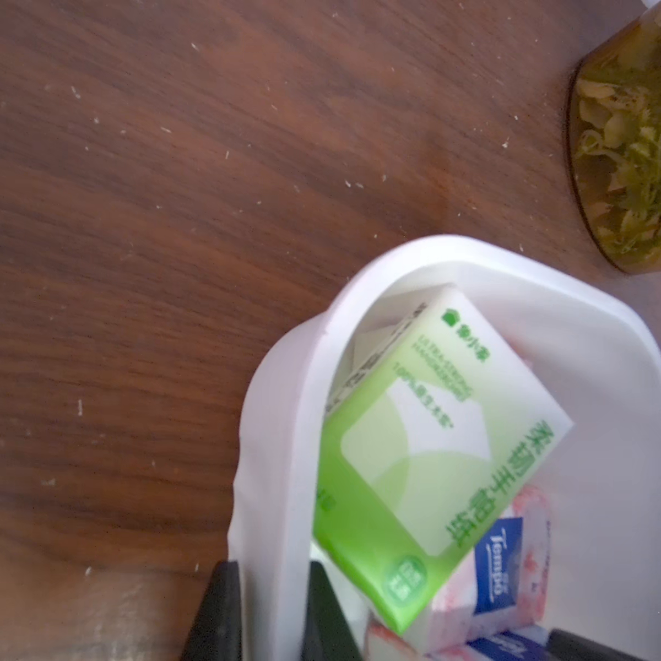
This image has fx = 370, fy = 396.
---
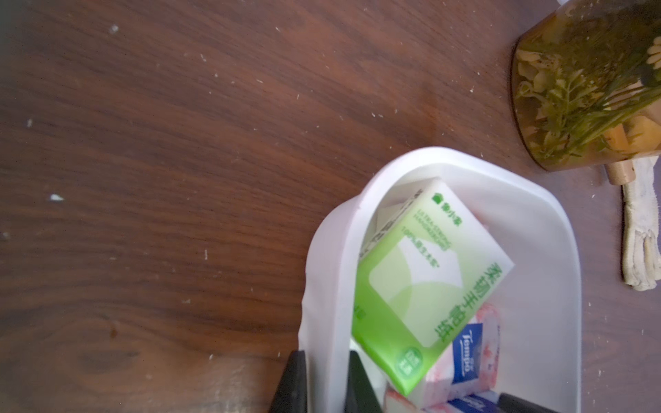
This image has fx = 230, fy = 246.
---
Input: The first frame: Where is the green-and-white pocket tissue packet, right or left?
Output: right
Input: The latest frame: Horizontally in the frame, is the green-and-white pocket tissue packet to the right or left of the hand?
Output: right
